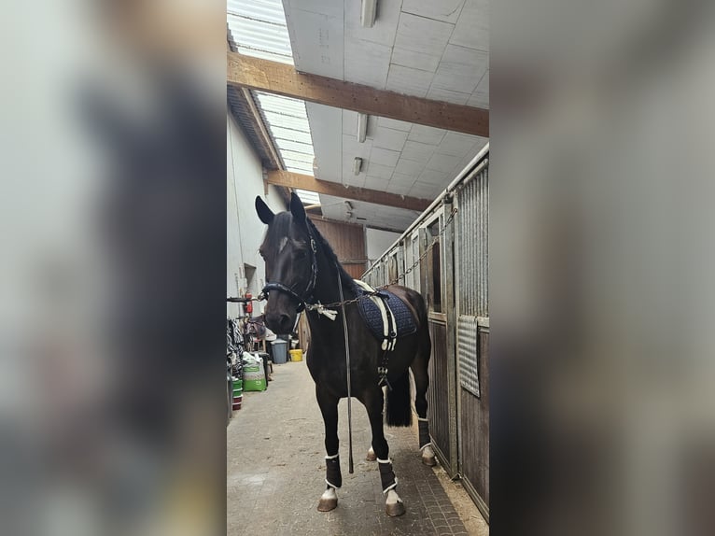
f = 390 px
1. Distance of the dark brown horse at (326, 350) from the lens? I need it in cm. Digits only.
244.4
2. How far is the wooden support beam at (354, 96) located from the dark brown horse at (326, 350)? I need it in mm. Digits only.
2905
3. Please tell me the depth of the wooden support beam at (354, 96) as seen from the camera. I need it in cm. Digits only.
415.4
